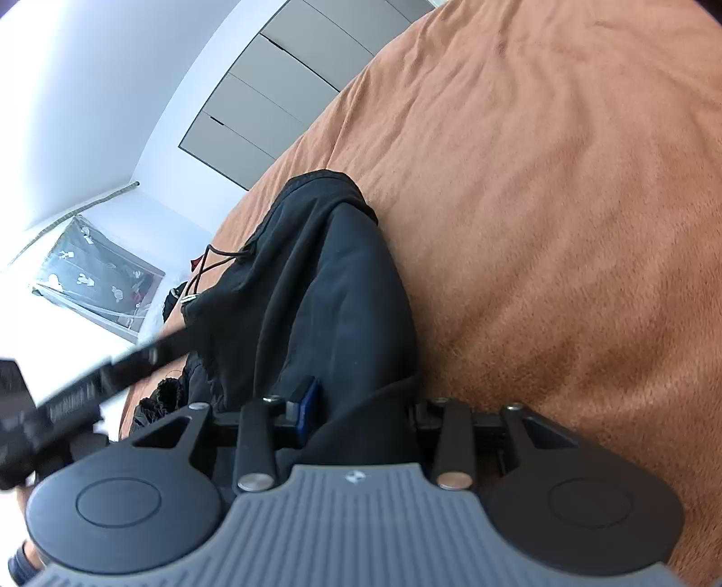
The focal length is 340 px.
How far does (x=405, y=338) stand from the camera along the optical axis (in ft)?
0.366

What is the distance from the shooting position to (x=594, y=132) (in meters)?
0.109

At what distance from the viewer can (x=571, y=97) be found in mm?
125

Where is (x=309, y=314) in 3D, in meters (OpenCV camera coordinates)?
(-0.022, 0.005, 0.141)

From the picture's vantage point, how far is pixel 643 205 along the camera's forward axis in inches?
3.25

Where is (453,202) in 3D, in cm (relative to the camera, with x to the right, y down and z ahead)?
(4.7, -5.2, 16.6)

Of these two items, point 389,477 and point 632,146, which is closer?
point 389,477

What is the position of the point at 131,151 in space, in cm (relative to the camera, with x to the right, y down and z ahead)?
(-205.0, -134.0, 225.5)

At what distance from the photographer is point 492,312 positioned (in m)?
0.119

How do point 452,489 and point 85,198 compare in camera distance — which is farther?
point 85,198

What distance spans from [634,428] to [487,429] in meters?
0.047

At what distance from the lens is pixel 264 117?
2.384 meters

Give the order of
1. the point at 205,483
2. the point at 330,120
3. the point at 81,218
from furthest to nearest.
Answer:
the point at 81,218
the point at 330,120
the point at 205,483

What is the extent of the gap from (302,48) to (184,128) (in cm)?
121.9

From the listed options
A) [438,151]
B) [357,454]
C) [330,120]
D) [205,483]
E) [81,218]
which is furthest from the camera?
[81,218]

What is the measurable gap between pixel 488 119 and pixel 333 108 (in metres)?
0.258

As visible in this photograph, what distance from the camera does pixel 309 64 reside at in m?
2.085

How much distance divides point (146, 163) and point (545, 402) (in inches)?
136.38

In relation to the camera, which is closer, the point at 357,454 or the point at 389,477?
the point at 389,477

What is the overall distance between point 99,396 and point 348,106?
0.374 meters

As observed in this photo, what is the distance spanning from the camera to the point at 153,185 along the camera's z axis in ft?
8.809

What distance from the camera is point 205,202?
290.5cm

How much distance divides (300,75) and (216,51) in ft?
2.395
